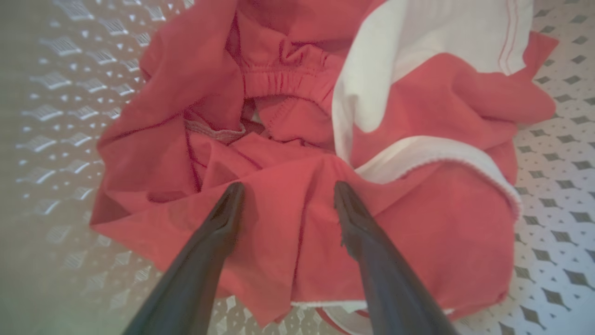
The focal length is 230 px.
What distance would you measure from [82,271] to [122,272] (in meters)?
0.019

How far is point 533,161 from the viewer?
0.450 feet

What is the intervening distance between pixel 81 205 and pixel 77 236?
0.048ft

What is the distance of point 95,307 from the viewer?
0.102 metres

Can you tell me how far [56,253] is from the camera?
0.093 meters

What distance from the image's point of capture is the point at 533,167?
13.5 cm

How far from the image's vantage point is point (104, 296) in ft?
0.353

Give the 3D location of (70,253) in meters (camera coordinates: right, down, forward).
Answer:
(-0.103, 0.043, 0.099)

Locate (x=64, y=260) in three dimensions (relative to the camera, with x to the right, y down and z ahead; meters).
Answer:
(-0.104, 0.045, 0.097)

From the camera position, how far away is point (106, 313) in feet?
0.343

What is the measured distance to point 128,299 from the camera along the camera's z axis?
0.378ft

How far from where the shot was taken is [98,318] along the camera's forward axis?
3.98 inches

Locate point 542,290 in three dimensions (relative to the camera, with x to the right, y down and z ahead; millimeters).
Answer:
(123, 65, 104)

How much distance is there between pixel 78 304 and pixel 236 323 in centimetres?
8.5

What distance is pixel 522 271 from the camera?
0.115 m
